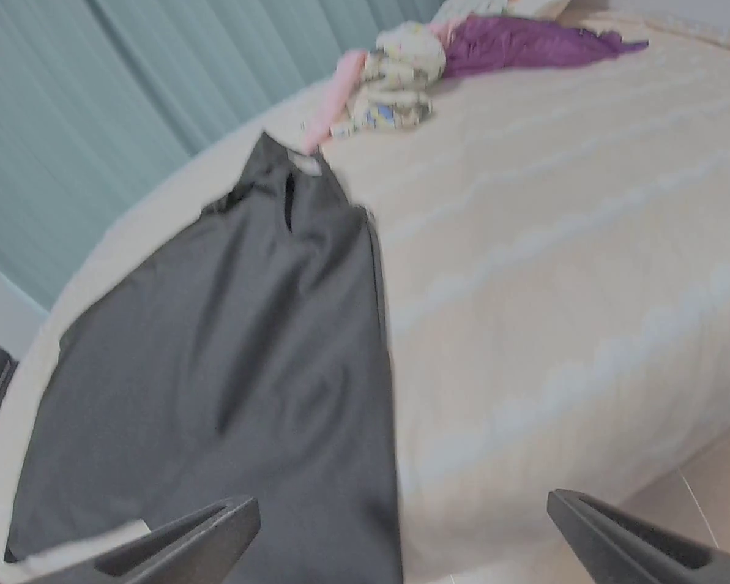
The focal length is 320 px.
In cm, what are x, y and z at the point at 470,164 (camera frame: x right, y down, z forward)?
(8.7, -11.0, 25.5)

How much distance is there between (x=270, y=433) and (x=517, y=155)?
271mm

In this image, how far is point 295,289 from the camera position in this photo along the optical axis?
22.7cm

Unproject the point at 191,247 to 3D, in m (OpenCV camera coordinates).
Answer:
(-0.234, -0.065, 0.408)

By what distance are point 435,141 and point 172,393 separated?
336 millimetres

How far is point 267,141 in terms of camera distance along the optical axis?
45.3 cm

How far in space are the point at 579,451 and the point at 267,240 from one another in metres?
0.297

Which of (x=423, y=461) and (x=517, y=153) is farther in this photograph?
(x=517, y=153)

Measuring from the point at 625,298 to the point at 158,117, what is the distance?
193.7 cm

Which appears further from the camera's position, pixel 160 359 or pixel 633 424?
pixel 160 359

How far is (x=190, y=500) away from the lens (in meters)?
0.147

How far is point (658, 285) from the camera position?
118 millimetres

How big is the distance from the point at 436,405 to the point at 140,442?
227 mm

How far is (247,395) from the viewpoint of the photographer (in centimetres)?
17.8

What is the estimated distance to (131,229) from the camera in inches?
33.83

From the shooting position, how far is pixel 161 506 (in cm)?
15.5

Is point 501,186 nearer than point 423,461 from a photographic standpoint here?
No

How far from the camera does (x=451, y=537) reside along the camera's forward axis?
0.415ft

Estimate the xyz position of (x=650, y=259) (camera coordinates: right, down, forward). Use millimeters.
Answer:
(147, -23, 128)

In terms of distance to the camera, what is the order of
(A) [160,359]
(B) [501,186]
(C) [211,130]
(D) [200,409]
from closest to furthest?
(D) [200,409] → (B) [501,186] → (A) [160,359] → (C) [211,130]

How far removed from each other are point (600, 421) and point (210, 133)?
1.872 metres

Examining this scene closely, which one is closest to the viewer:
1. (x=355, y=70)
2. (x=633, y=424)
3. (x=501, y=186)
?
(x=633, y=424)

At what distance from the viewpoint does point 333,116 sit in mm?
434
